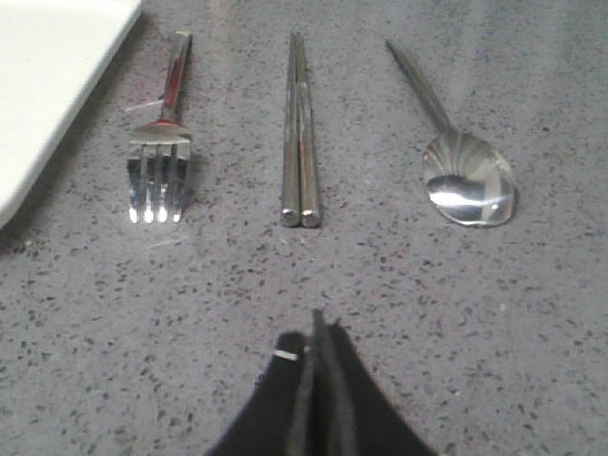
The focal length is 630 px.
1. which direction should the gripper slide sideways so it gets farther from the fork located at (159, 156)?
right
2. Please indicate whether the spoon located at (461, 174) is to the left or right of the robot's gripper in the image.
right
